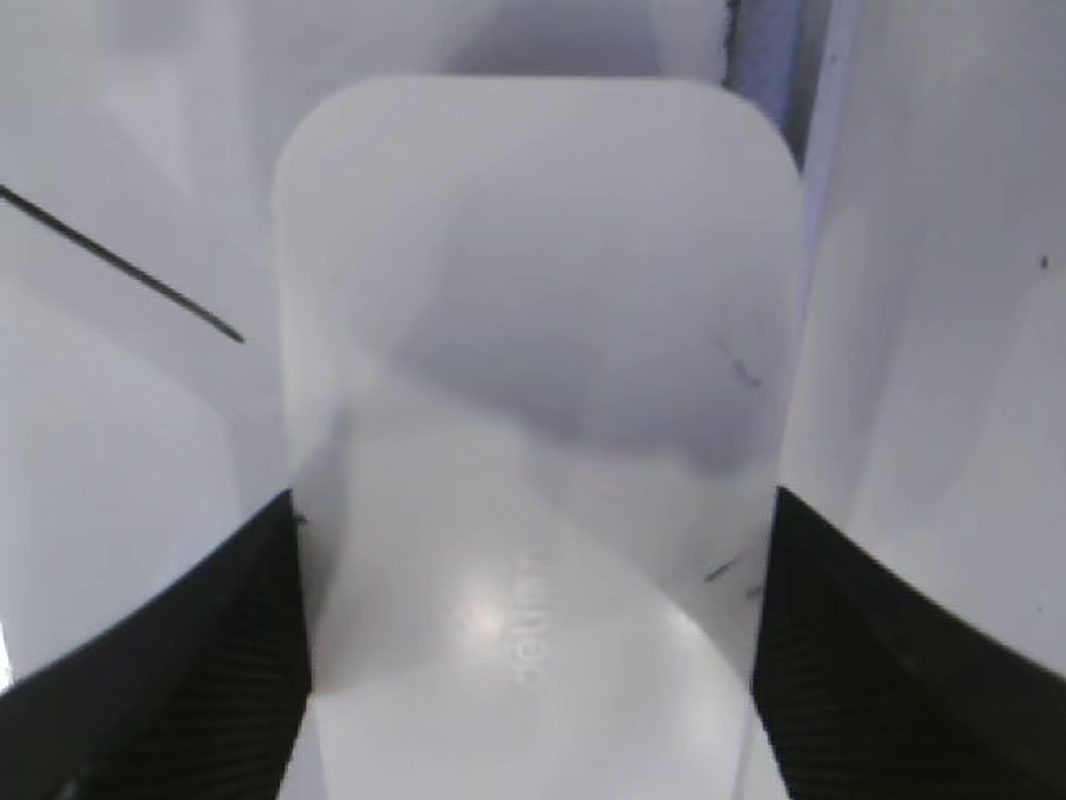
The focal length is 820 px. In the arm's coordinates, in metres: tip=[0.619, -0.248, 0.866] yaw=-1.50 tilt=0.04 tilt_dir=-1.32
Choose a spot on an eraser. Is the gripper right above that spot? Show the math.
Eraser: pixel (533, 434)
Going straight down, the gripper lands at: (528, 540)
Gap right in the image ≈ 0.000 m
Gap up in the image ≈ 0.024 m
Image right, in the arm's axes = (cos(yaw), sin(yaw)) = (cos(-1.50), sin(-1.50)) = (0.071, -0.997)
Image up, in the arm's axes = (-sin(yaw), cos(yaw)) = (0.997, 0.071)
Move = gap right × image right + gap up × image up = 0.000 × (0.071, -0.997) + 0.024 × (0.997, 0.071) = (0.024, 0.002) m
New position = tip + move = (0.619, -0.248) + (0.024, 0.002) = (0.643, -0.246) m
Length of the move = √(0.024² + 0.002²) = 0.024 m
Lined up (within 0.02 m)? 0.024 ≥ 0.02, so no
